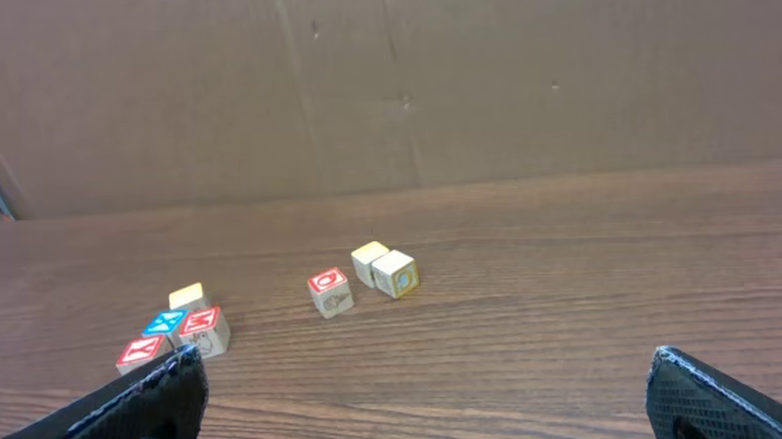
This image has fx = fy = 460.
- the yellow-marked block seen at (188,298) forward offset from the fingertips along the gripper's pointing direction: 28.6 centimeters
- the yellow-marked block seen at (188,298) lateral offset from jaws: Left by 22.8 centimeters
